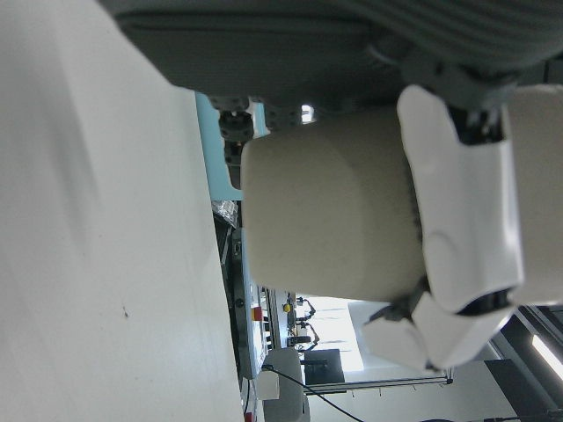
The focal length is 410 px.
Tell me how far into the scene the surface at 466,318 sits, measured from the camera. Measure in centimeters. Its depth is about 8 centimeters.
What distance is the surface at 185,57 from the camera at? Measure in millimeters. Somewhere near 81 millimeters.
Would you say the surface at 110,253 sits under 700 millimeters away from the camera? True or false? true
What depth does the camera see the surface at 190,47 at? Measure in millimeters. That's 78 millimeters.
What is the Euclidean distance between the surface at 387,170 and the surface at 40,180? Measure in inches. ~7 inches
